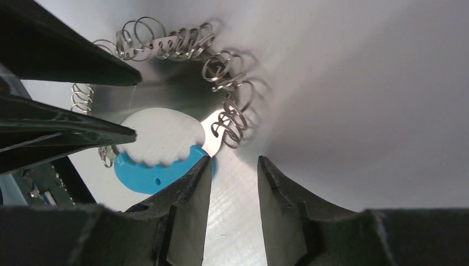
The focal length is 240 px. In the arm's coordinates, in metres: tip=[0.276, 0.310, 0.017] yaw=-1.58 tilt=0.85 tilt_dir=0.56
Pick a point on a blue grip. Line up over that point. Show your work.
Blue grip: pixel (144, 179)
Spot straight below the gripper: (242, 156)
Offset right in the picture ≈ -0.097 m
Offset up in the picture ≈ -0.036 m
Picture right, in the arm's axes = (cos(yaw), sin(yaw)) = (cos(-1.58), sin(-1.58)) = (-0.009, -1.000)
Picture up, in the arm's axes = (-sin(yaw), cos(yaw)) = (1.000, -0.009)
Move = offset right × picture right + offset up × picture up = -0.097 × (-0.009, -1.000) + (-0.036) × (1.000, -0.009) = (-0.035, 0.097) m
Goal = tip + move = (0.276, 0.310) + (-0.035, 0.097) = (0.241, 0.407) m
Distance to move = √((-0.035)² + 0.097²) = 0.103 m
Lined up before moving (within 0.02 m)? 0.103 ≥ 0.02, so no
